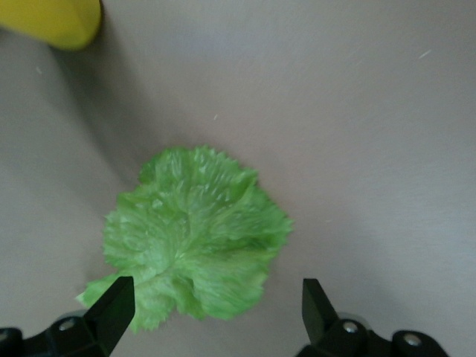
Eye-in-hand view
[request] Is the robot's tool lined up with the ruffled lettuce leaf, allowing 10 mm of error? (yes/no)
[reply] no
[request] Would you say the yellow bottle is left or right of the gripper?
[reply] left
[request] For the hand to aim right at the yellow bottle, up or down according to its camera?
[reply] up
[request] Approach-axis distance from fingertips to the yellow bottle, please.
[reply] about 15 mm
